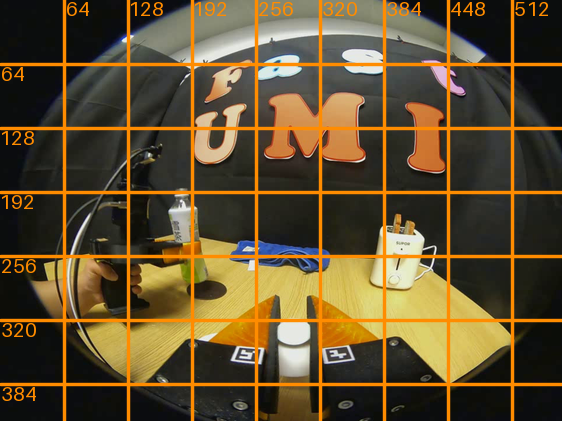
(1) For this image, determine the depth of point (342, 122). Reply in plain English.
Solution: Somewhere near 23.3 inches.
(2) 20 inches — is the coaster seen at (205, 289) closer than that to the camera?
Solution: yes
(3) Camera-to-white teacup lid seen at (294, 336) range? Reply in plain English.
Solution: Roughly 3.6 inches.
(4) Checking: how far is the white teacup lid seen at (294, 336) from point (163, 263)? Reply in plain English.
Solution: Somewhere around 9.7 inches.
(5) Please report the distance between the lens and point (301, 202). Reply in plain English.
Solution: Around 27.1 inches.
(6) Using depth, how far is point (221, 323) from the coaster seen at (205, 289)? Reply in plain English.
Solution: roughly 5.8 inches
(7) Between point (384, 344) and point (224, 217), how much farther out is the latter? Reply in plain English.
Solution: 29.6 inches more distance.
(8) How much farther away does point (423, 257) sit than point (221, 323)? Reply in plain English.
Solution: Looks like 10.0 inches.
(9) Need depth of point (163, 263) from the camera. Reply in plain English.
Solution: Point (163, 263) sits about 9.6 inches away.
